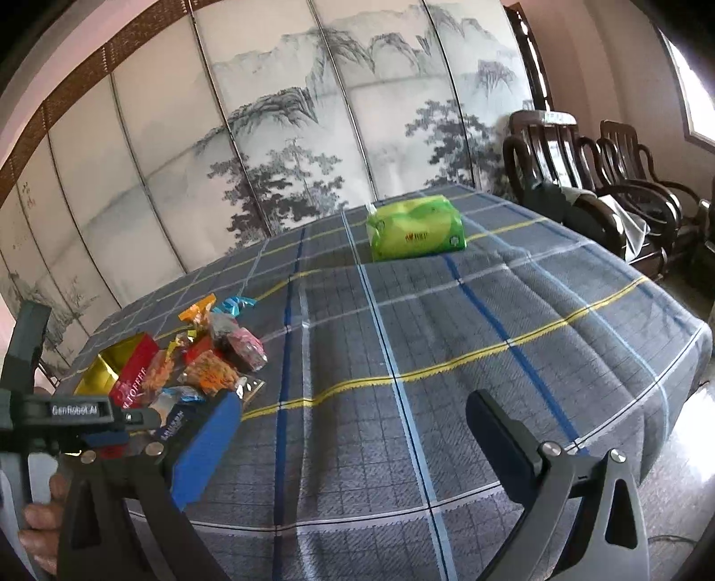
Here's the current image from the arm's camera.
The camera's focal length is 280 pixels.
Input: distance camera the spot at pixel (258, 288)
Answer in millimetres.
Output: 436 mm
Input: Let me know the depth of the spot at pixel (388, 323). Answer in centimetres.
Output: 28.0 cm
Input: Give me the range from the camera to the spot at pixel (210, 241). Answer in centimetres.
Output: 111.5 cm
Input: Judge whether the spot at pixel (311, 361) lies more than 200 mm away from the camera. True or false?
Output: True
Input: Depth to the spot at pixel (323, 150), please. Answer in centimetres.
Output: 100.6 cm
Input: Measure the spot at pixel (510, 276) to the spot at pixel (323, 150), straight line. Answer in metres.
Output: 1.002 m
